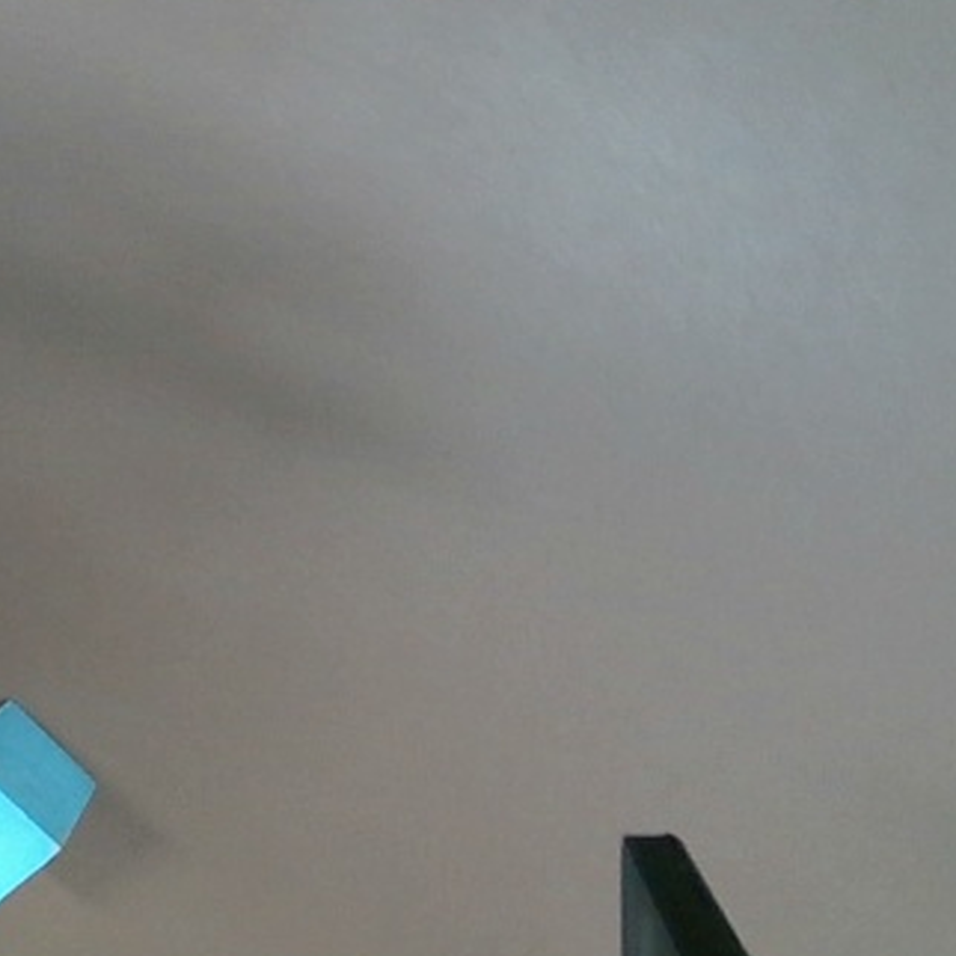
Horizontal alignment with the light blue cube at (x=4, y=800) requires moving which way, left or right?

left

Tell me the along-axis distance from the gripper's tips to the light blue cube at (x=4, y=800).

around 336 millimetres

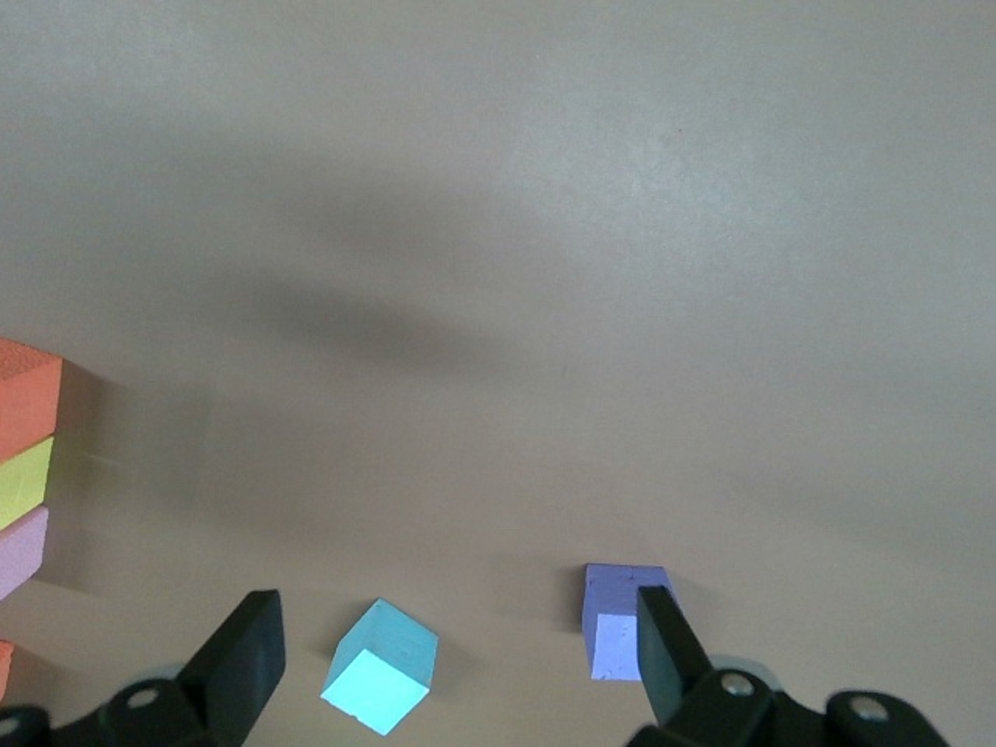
Horizontal alignment with the orange block at (x=28, y=372) requires moving which way, left or right?

left

Tell me the along-axis distance from the gripper's tips to the light blue block at (x=378, y=677).

around 260 millimetres

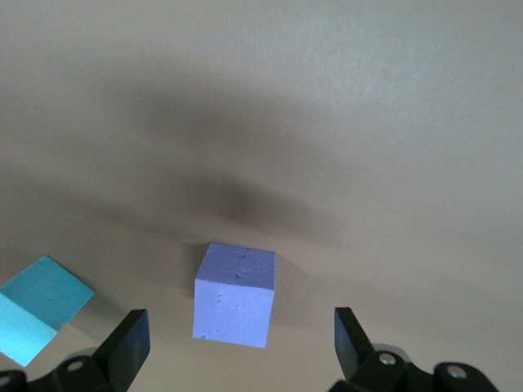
Horizontal alignment with the light blue block at (x=44, y=296) requires moving which way, left or right?

left

Tell me the along-axis distance from the gripper's tips to the purple block at (x=234, y=278).

around 87 millimetres

